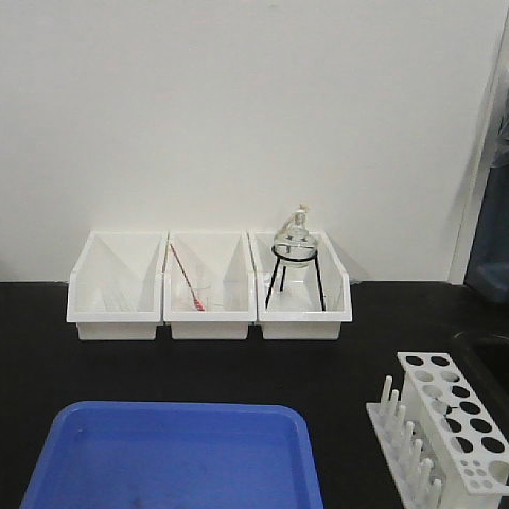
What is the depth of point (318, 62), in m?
0.916
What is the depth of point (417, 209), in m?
1.037
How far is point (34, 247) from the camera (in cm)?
105.5
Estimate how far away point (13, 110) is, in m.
0.953
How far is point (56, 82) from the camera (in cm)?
92.8
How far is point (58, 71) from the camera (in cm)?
92.3
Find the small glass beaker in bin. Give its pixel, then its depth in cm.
(202, 297), 98.9 cm
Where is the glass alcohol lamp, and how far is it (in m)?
(294, 243), 0.939 m
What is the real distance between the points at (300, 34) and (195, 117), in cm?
22.8
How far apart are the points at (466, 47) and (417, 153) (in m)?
0.194
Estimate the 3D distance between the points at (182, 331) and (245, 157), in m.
0.345
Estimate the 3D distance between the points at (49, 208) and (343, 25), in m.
0.630
